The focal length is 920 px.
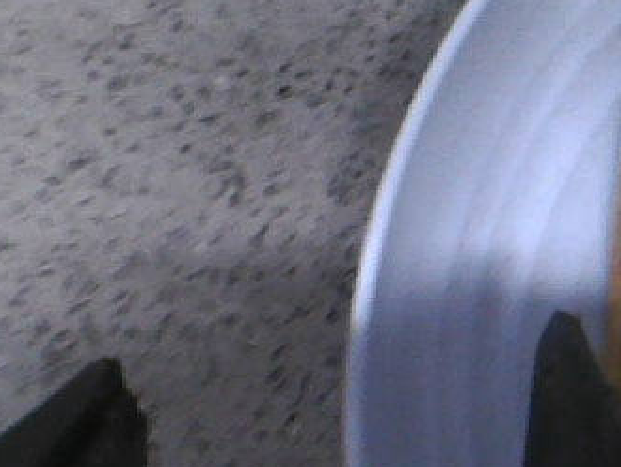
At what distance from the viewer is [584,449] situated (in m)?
0.10

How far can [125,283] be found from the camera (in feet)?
0.56

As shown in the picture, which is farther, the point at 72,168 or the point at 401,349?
the point at 72,168

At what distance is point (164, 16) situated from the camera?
175mm

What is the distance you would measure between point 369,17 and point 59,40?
0.06 metres

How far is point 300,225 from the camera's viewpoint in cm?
17.1

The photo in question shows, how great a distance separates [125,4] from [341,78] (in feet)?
0.14

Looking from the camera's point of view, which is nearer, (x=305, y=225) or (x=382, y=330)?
(x=382, y=330)

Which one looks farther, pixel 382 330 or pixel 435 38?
pixel 435 38

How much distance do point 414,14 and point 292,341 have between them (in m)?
0.07

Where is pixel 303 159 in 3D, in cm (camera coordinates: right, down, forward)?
(-0.1, -1.4, 17.2)

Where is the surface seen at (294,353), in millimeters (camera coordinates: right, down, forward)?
(-3, 22, 170)

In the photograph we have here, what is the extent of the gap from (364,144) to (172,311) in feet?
0.15

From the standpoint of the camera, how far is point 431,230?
148 millimetres

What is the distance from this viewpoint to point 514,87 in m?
0.15

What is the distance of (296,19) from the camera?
0.571ft

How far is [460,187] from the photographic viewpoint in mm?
151

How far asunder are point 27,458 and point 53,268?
3.42 inches

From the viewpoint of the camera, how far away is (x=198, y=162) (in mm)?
173

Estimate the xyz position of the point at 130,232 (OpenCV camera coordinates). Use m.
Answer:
(-0.033, 0.000, 0.172)

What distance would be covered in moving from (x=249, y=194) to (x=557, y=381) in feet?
0.26
